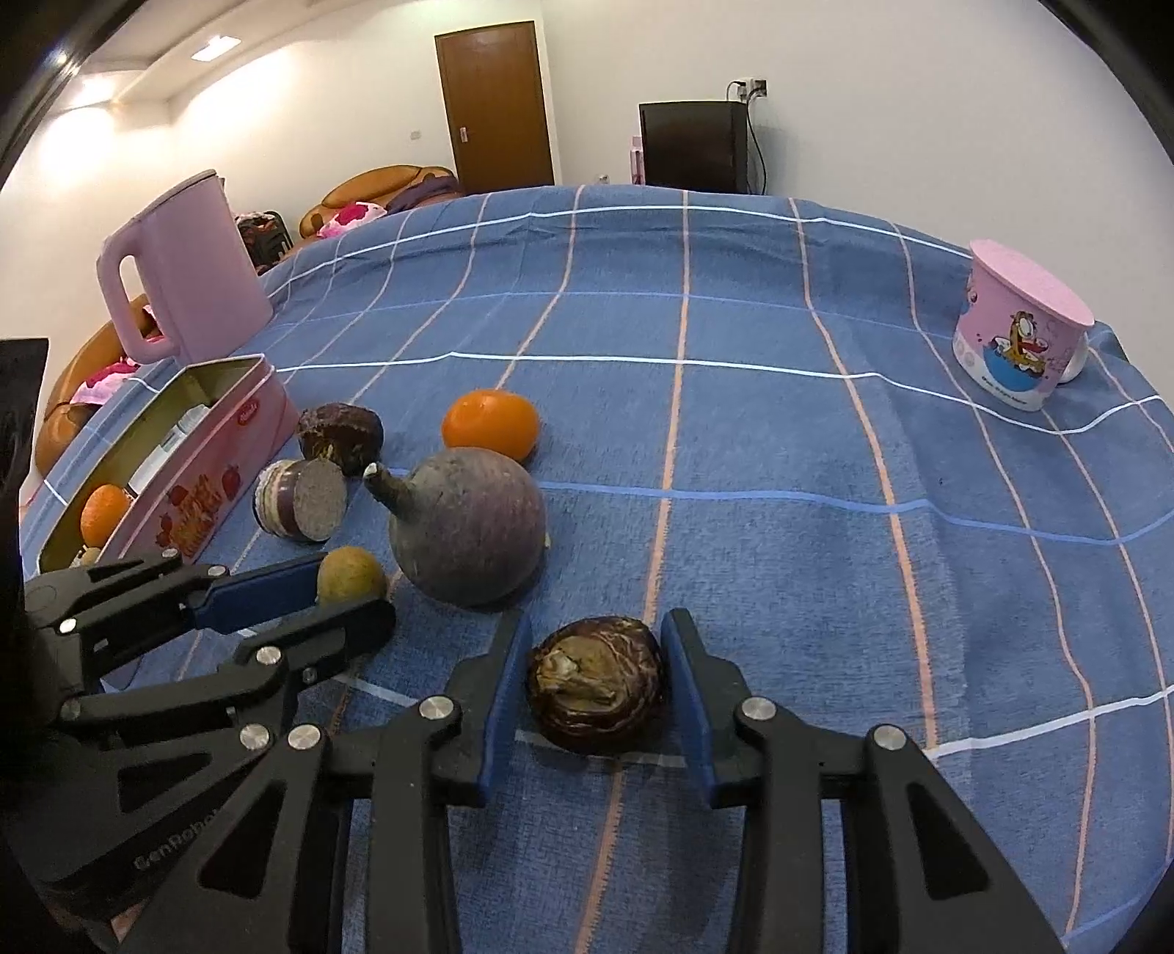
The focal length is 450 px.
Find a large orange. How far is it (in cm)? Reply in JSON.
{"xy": [491, 419], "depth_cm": 16.1}
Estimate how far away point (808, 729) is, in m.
0.068
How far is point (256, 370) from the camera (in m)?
0.186
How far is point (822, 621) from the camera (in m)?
0.122
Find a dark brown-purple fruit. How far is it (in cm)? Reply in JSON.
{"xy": [344, 435], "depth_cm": 17.0}
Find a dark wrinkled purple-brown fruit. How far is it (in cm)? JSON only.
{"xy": [596, 674], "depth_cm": 9.9}
